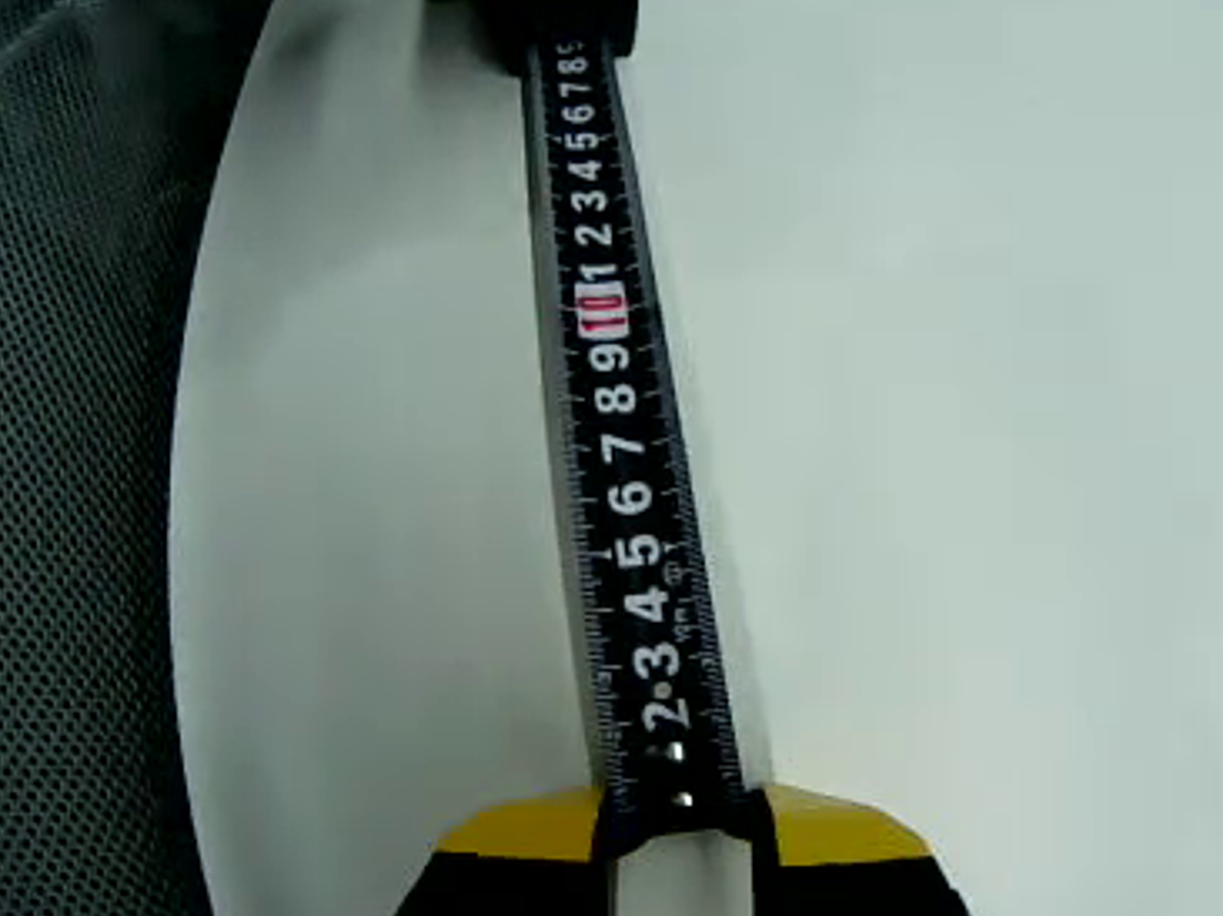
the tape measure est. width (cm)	2.4
